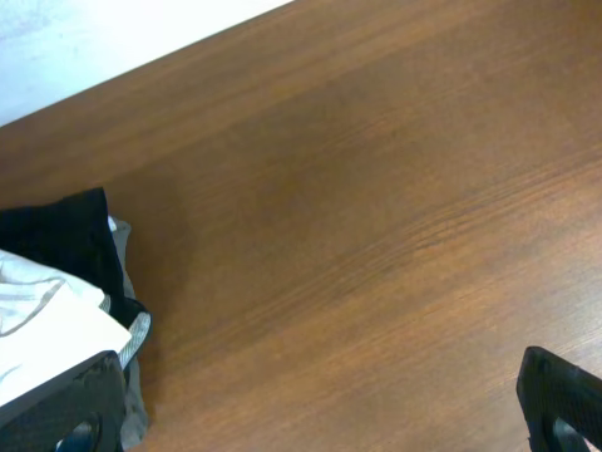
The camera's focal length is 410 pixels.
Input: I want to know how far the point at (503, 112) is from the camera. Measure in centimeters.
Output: 52.8 centimeters from the camera.
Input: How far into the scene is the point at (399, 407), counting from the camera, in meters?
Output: About 0.451 meters from the camera.
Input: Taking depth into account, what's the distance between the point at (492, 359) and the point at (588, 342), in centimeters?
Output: Somewhere around 11.4 centimeters.
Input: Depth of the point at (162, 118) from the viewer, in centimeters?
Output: About 57.6 centimeters from the camera.
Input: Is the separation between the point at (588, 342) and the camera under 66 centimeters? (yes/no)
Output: Yes
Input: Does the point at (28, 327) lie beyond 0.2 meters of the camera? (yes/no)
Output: Yes
